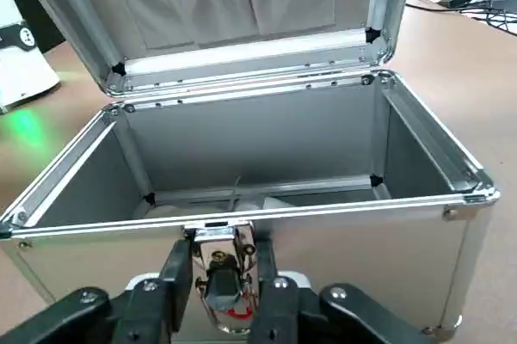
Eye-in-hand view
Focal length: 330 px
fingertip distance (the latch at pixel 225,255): 1.3cm.
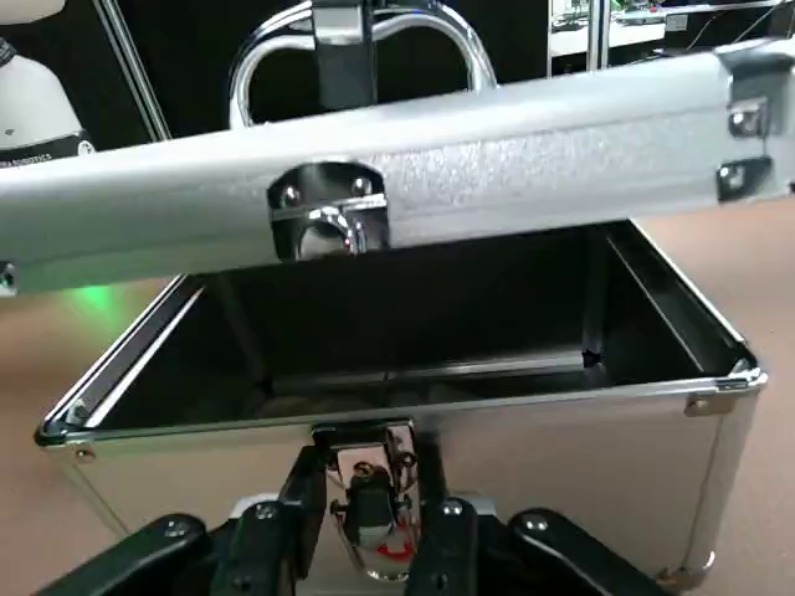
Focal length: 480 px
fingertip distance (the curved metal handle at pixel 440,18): 17.3cm.
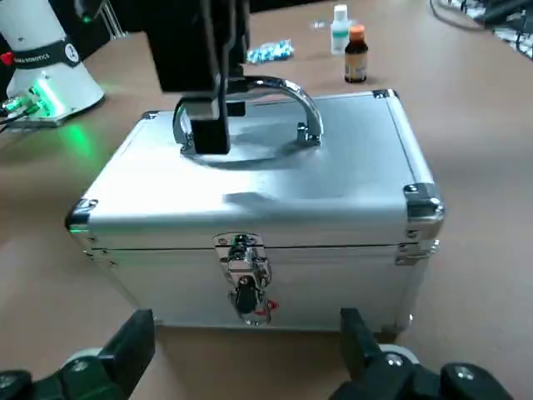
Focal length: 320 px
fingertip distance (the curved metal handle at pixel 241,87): 14.6cm.
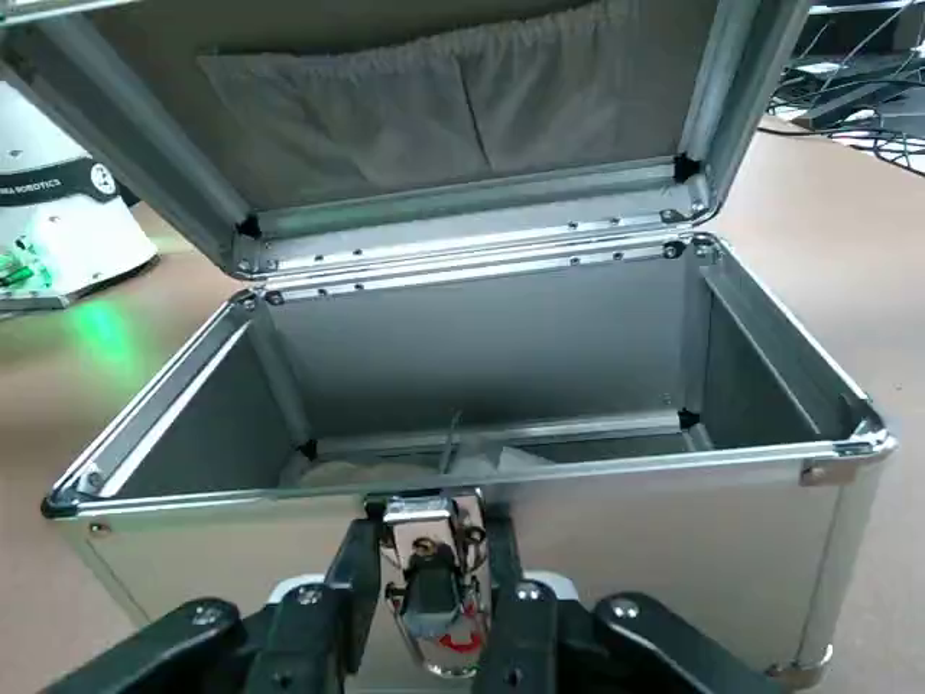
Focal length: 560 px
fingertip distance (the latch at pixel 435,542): 1.3cm.
